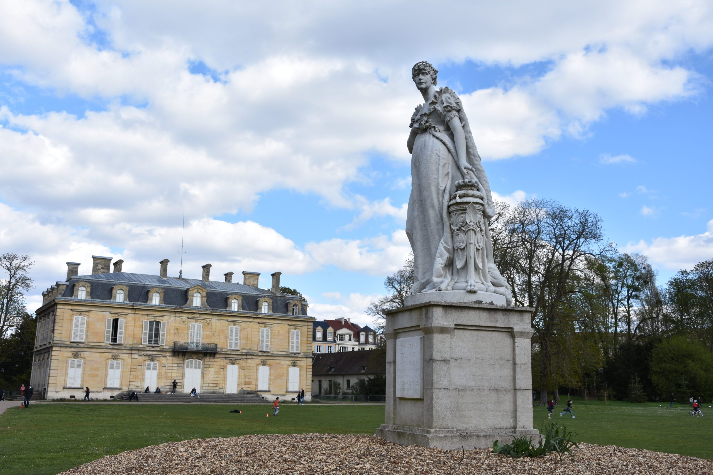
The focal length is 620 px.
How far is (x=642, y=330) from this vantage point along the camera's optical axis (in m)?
60.5

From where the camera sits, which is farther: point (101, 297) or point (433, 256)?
point (101, 297)

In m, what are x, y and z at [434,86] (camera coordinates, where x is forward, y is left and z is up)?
(9.95, -1.26, 2.44)

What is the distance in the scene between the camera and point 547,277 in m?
38.5

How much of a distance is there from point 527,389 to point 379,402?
46.9m

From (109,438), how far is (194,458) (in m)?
8.49

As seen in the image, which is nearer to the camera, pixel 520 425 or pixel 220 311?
pixel 520 425

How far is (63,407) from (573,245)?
31948 millimetres

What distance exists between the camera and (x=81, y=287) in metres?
53.0

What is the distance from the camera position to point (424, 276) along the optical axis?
9398mm

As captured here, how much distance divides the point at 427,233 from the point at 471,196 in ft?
3.15

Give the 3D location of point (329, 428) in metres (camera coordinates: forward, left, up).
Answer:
(19.55, 0.84, -6.05)

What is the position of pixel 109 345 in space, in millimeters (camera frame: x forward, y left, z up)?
(52969, 21165, -9219)

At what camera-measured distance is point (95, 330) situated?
52844 mm

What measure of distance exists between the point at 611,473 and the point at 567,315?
31.8 m

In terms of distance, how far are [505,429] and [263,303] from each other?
175ft

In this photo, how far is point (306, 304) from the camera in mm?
63250

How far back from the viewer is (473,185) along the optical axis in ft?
29.8

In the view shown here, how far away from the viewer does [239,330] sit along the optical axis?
192 ft

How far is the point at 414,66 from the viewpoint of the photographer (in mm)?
10047

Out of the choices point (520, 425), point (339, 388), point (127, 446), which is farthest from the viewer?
point (339, 388)

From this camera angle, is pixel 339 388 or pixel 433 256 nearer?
pixel 433 256

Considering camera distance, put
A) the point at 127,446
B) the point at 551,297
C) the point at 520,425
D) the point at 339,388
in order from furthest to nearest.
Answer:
the point at 339,388 > the point at 551,297 > the point at 127,446 > the point at 520,425
